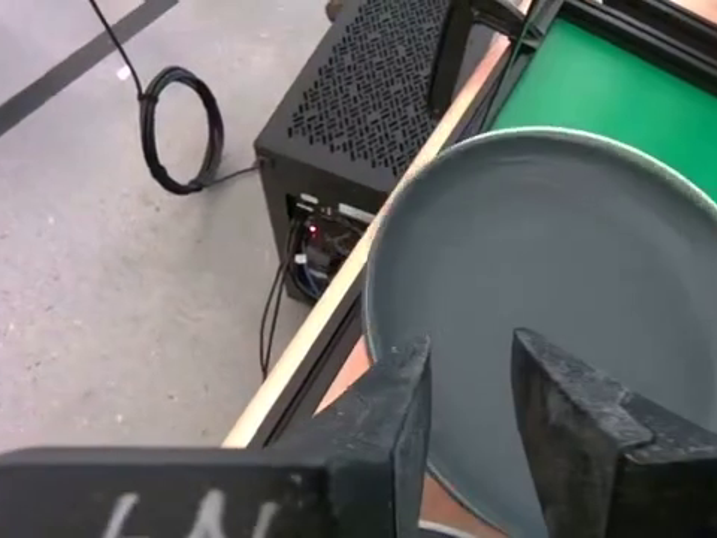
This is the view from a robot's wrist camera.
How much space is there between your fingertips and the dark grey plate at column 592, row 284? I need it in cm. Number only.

10.9

